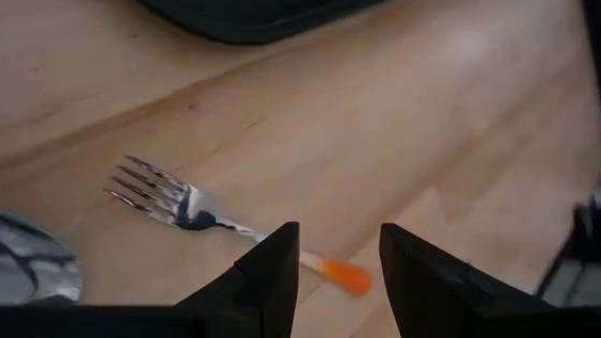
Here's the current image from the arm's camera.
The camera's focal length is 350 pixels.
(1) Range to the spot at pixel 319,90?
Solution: about 224mm
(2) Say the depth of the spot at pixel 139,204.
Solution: about 164mm
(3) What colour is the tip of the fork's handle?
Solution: The tip of the fork's handle is orange.
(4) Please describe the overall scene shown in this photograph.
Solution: A metal fork with a coloured handle end lies on a wooden surface, with the dark jaws of a gripper near its handle. A dark object is partly visible at the top edge, and a shiny, greyish object is partly visible at the lower left. The right side of the view is blurred.
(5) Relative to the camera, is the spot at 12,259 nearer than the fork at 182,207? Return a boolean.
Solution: true
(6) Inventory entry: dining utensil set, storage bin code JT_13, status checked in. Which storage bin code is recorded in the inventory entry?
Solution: The recorded storage bin code is JT_13.
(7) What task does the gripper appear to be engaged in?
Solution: Possibly picking up a fork
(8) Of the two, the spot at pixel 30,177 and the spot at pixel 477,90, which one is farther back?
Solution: the spot at pixel 477,90
